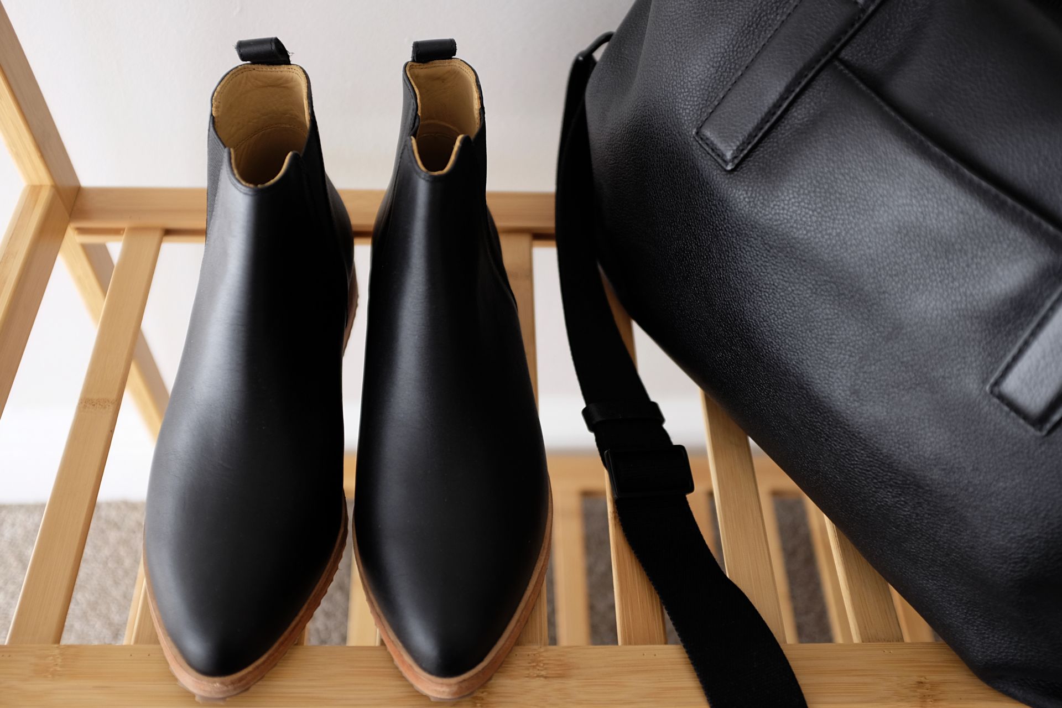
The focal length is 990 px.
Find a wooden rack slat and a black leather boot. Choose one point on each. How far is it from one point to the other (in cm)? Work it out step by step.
Wooden rack slat: pixel (189, 212), depth: about 60.7 cm
Black leather boot: pixel (256, 394), depth: about 45.4 cm
Gap across the image: about 13.4 cm
Depth gap = 60.7 - 45.4 = 15.3 cm
Distance = sqrt(gap across the image^2 + depth gap^2) = sqrt(13.4^2 + 15.3^2) = 20.3 cm
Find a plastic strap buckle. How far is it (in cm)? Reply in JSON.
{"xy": [649, 472], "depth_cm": 52.2}
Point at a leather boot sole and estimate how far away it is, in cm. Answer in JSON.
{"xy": [495, 653], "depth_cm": 44.2}
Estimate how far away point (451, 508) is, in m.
0.447
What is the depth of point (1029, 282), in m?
0.391
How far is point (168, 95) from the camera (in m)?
0.646
